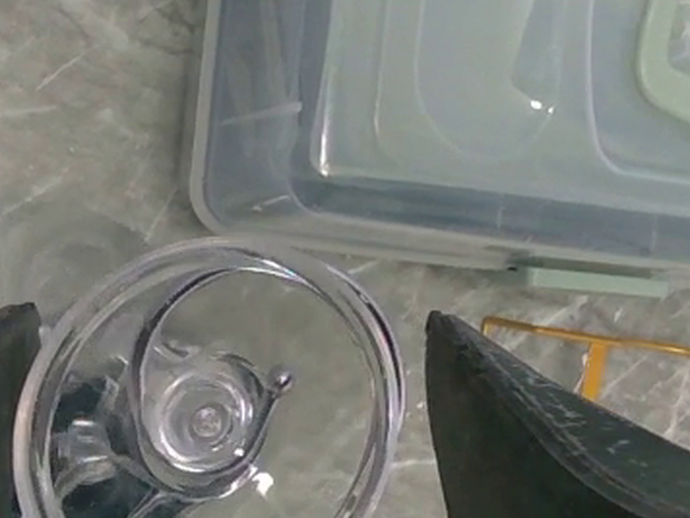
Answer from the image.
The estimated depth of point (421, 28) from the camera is 30.3 cm.
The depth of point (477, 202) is 33.5 cm.
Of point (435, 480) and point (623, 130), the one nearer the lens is point (623, 130).
